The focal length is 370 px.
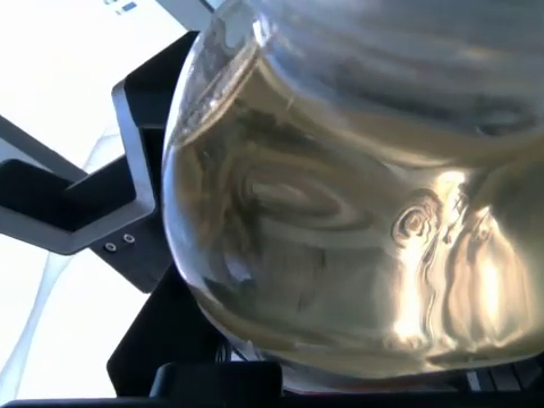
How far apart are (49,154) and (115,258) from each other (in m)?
0.678

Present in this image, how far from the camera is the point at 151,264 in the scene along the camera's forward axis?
24.7 centimetres

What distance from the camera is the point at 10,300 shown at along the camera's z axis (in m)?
0.781

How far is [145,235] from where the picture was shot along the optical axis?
0.759 feet

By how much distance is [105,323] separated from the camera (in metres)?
0.847

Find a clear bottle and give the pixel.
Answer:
(398, 261)

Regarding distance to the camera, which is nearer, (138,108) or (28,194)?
(138,108)

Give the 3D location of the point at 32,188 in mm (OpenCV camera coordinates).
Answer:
(-145, -9, 236)

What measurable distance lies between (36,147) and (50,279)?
0.280 metres

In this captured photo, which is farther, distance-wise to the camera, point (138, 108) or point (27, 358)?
point (27, 358)

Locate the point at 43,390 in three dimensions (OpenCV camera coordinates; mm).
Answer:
(-445, 366, 757)

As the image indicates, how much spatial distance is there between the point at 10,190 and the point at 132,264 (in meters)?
0.081

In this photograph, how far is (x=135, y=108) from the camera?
15.8 cm

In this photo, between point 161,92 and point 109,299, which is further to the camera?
point 109,299

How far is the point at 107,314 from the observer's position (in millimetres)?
853

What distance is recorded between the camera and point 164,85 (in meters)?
0.155

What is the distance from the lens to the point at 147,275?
0.830 feet

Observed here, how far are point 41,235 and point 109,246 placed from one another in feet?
0.120
